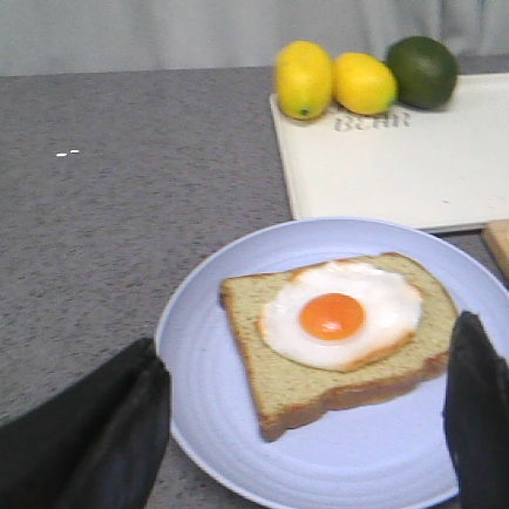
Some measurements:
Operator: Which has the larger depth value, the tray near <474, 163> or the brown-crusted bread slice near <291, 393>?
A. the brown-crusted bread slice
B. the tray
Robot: B
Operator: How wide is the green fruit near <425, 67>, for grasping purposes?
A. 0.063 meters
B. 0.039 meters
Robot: A
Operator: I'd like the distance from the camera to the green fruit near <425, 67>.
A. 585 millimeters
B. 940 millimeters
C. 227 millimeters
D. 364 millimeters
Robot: A
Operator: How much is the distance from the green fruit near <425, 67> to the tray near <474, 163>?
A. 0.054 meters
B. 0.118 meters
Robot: B
